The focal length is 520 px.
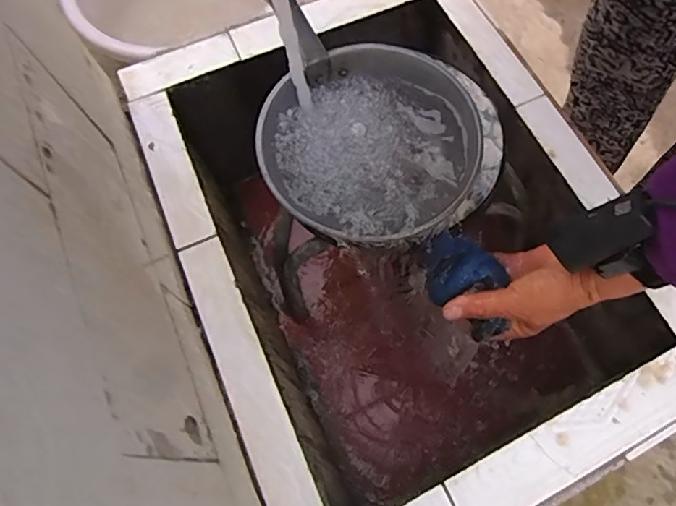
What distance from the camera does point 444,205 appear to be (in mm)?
398

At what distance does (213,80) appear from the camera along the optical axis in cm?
60.3

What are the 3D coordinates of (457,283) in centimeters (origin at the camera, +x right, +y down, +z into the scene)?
(10.0, 2.5, 42.4)

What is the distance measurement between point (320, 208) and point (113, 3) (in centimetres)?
70.7

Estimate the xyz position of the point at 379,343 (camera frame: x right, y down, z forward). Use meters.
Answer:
(0.055, 0.114, 0.661)

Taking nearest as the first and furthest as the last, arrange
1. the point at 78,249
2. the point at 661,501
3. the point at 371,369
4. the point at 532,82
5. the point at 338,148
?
the point at 78,249 → the point at 338,148 → the point at 532,82 → the point at 371,369 → the point at 661,501

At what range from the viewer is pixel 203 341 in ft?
1.566

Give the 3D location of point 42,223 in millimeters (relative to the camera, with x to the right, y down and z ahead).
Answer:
(-142, -15, 279)

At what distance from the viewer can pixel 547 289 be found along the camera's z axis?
393 mm

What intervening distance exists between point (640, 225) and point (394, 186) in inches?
7.26

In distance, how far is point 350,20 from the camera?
1.965 feet

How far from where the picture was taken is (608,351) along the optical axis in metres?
0.562

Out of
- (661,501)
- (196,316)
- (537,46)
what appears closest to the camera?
(196,316)

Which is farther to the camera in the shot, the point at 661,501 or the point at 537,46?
the point at 537,46

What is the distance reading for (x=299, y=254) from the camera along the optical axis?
0.515 meters

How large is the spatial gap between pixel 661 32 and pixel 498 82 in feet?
0.590

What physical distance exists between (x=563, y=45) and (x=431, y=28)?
57.1cm

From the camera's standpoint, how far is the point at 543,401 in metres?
0.590

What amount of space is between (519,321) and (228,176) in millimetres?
505

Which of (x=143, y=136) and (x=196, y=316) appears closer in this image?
(x=196, y=316)

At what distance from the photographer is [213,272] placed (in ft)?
1.630

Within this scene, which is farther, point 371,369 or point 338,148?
point 371,369

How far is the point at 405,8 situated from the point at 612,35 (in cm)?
24.1
